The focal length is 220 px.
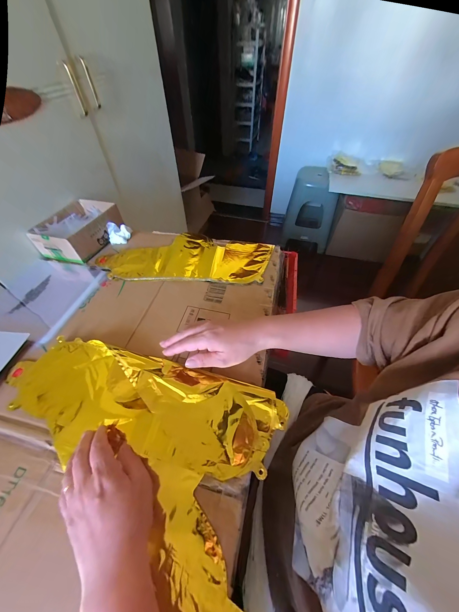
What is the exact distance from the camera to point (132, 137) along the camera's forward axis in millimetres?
1102

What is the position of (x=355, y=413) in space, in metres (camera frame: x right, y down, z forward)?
(0.197, 0.169, 0.343)

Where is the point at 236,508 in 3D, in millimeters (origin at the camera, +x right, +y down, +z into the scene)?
(8, 244, 265)

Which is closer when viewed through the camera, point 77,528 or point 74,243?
point 77,528

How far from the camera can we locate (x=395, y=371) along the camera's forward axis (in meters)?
0.28

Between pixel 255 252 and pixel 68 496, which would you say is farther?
pixel 255 252

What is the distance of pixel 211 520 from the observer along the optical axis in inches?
10.16

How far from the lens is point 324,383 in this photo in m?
0.63

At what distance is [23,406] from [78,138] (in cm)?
72.8

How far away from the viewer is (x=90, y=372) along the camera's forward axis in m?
0.36

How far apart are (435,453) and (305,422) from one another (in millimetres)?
267

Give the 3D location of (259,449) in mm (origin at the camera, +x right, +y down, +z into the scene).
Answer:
(40, 195, 297)

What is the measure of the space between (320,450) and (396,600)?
20.3 cm

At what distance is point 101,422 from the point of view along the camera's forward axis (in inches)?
12.42

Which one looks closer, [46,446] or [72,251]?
[46,446]

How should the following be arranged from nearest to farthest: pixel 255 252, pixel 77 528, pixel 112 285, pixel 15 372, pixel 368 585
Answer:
pixel 368 585 < pixel 77 528 < pixel 15 372 < pixel 112 285 < pixel 255 252

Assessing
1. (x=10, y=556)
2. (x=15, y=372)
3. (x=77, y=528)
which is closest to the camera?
(x=77, y=528)

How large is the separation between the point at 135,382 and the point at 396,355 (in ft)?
1.19

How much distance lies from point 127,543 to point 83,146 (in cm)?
90.8

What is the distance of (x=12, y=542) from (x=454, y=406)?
1.526 ft

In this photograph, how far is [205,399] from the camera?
0.33 m

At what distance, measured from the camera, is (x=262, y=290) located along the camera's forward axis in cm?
48.6

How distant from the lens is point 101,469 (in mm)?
232
